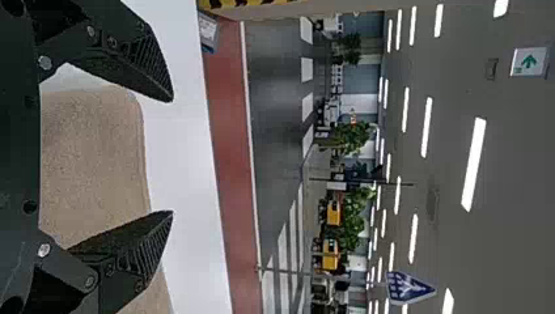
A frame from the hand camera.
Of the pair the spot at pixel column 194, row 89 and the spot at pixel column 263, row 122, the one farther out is the spot at pixel column 263, row 122.
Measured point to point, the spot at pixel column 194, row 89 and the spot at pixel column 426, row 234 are 6.52 m apart.
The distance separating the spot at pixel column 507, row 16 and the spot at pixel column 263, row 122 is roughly 2.98 m.
